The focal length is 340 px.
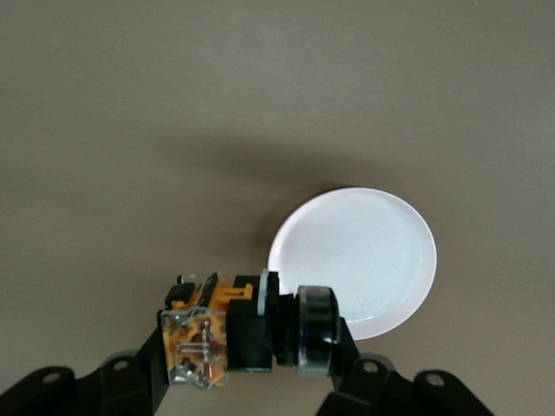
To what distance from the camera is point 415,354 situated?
0.418 metres

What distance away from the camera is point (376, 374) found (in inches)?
4.21

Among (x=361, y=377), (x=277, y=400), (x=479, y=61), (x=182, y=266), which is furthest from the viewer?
(x=277, y=400)

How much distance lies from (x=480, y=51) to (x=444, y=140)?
0.088 meters

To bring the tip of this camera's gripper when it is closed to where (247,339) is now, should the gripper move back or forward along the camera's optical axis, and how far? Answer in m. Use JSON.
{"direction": "back", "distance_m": 0.039}

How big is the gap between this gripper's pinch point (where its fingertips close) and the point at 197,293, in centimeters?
4.5

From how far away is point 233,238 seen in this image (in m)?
0.375

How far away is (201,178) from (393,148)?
203mm

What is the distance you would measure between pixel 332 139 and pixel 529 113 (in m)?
0.201

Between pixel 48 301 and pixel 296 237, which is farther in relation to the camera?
pixel 48 301

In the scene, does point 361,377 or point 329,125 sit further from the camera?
point 329,125

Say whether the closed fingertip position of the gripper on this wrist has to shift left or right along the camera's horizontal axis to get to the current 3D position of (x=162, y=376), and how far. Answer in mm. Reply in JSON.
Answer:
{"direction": "left", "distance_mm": 34}

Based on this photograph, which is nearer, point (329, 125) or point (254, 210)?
point (329, 125)

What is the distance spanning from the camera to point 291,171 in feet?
1.162

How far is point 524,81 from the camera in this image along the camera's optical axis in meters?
0.329

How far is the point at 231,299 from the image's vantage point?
0.426ft

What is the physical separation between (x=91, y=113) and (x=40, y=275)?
0.660 feet

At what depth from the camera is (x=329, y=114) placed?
1.108ft

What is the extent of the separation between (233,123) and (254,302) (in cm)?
24.6

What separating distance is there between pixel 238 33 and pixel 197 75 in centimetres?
5.6

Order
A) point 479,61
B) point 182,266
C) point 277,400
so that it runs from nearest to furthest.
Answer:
point 479,61, point 182,266, point 277,400

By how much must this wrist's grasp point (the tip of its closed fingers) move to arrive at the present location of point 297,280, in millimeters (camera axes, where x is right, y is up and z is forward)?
(31, -21, 221)

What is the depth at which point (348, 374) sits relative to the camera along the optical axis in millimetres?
110

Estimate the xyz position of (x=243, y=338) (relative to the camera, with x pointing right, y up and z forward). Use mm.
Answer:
(-14, -48, 124)

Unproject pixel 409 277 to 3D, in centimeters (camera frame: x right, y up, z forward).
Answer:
(14.9, -7.8, 38.3)

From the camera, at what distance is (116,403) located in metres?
0.090

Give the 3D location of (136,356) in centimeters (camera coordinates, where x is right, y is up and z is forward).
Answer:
(-5.1, -5.2, 11.8)
